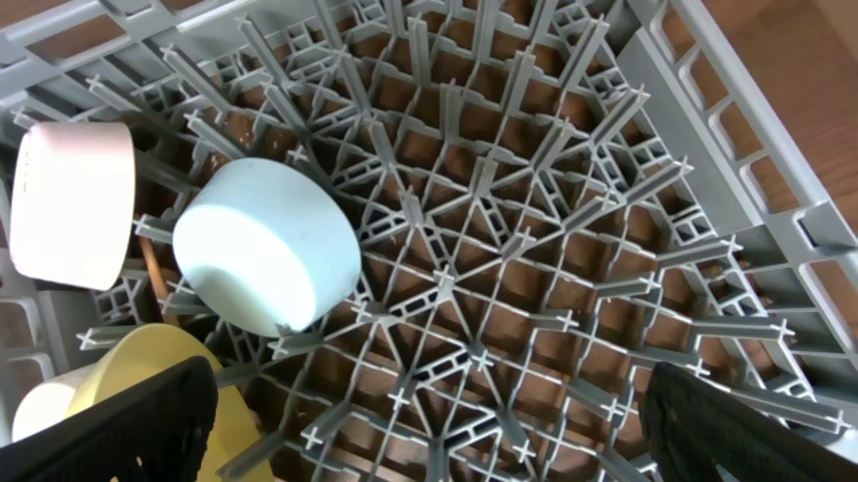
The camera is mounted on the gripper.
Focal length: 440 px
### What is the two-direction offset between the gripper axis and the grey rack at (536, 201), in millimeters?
86 millimeters to the right; 43 millimeters down

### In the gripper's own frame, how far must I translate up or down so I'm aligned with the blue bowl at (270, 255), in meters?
0.037 meters down

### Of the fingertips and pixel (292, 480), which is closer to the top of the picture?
The fingertips

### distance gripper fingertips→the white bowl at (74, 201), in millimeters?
About 275 millimeters

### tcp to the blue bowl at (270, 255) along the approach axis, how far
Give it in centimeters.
About 14.3 centimeters

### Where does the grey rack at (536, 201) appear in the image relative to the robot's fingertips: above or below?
Above

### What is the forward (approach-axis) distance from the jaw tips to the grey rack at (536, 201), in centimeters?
About 25.1 centimeters

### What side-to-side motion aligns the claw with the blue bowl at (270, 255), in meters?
0.086 meters to the left

